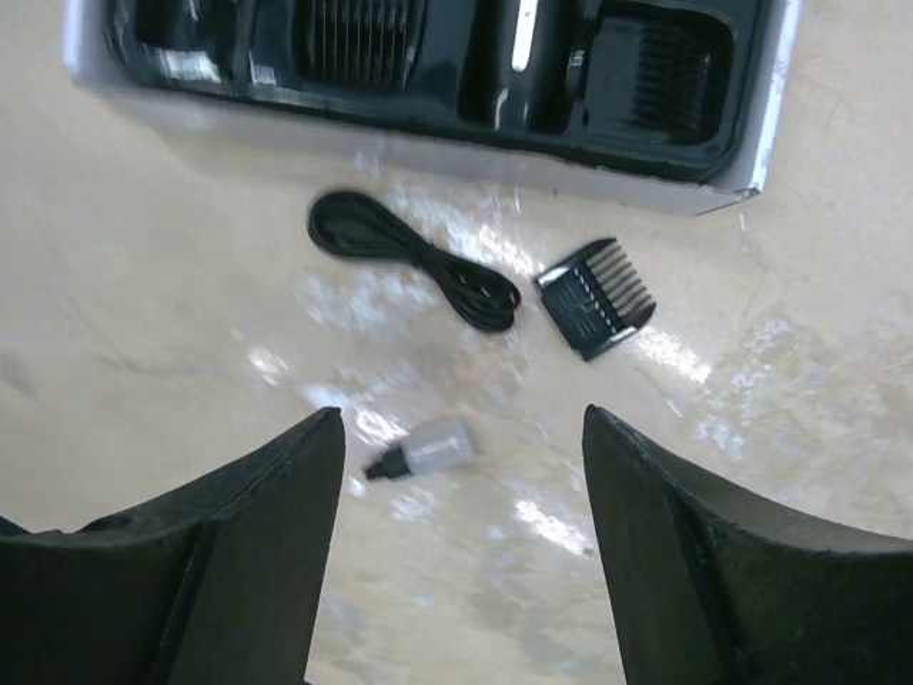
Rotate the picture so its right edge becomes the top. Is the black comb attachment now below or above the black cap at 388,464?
above
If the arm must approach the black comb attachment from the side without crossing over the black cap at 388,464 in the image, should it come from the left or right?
right
